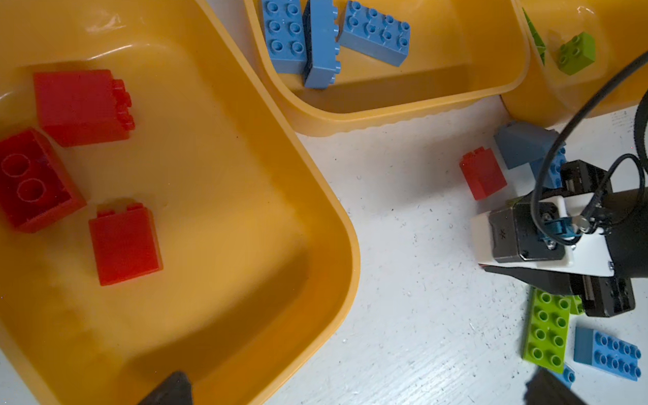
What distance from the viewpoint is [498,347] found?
1.006 ft

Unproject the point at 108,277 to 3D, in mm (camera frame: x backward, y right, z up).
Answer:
(-224, -127, -42)

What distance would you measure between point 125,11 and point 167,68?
0.041 meters

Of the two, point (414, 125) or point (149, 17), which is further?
point (414, 125)

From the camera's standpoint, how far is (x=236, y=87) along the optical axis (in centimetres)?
23.8

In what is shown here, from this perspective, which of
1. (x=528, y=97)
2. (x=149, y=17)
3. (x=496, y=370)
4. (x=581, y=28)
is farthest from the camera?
(x=581, y=28)

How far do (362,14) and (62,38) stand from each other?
0.218m

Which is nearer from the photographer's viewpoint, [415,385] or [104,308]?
[104,308]

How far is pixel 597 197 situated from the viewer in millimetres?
207

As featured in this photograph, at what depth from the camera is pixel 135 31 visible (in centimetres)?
25.4

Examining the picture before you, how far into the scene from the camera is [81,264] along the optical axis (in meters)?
0.234

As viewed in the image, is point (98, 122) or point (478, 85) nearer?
point (98, 122)

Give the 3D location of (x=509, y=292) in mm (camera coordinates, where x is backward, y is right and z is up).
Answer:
(-321, 179, -81)

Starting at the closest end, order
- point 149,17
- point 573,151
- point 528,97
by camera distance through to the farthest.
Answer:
point 149,17
point 528,97
point 573,151

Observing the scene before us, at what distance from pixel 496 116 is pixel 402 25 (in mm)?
141

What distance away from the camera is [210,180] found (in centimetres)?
26.3

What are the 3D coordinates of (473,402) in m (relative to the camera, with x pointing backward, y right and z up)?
(-0.291, 0.128, -0.159)

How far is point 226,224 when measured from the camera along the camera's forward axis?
261mm

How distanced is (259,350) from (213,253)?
0.070m

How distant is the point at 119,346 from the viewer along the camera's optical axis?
0.232 meters

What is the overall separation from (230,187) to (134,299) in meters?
0.090

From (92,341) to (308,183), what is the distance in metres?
0.154

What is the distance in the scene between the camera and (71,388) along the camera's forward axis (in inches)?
7.15
